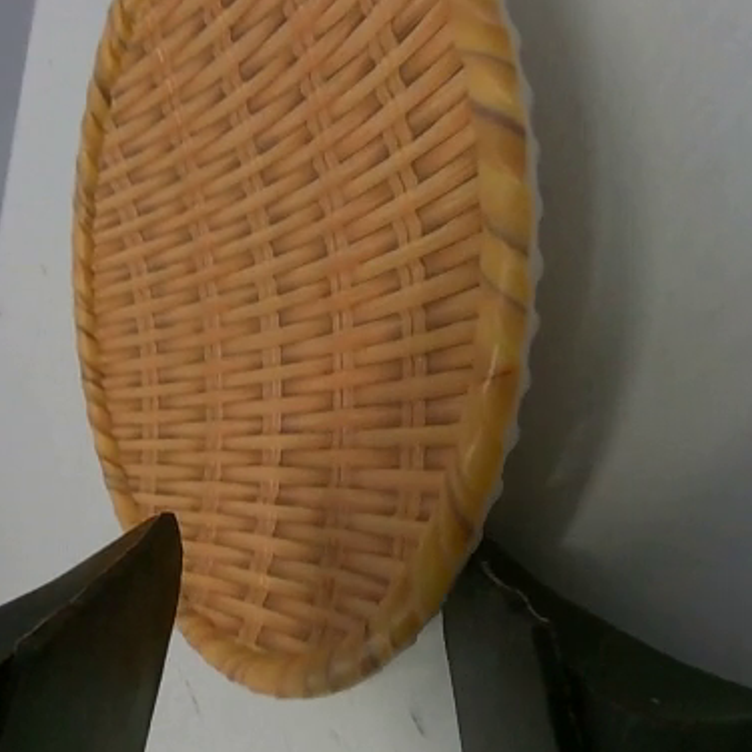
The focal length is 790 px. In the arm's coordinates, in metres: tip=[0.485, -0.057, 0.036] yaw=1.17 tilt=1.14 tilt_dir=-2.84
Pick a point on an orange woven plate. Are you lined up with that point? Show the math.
Orange woven plate: at (305, 219)
Where the gripper would land if lowered straight down: (346, 535)
Offset right in the image ≈ -0.016 m
Offset up in the image ≈ 0.063 m
Image right, in the arm's axes = (cos(yaw), sin(yaw)) = (cos(1.17), sin(1.17)) = (0.390, 0.921)
Image up, in the arm's axes = (-sin(yaw), cos(yaw)) = (-0.921, 0.390)
Move = offset right · image right + offset up · image up = -0.016 · (0.390, 0.921) + 0.063 · (-0.921, 0.390) = (-0.064, 0.010) m
Target = tip + move = (0.485, -0.057) + (-0.064, 0.010) = (0.421, -0.047) m
Distance to move = √((-0.064)² + 0.010²) = 0.065 m
Lined up (within 0.02 m)? 0.065 ≥ 0.02, so no
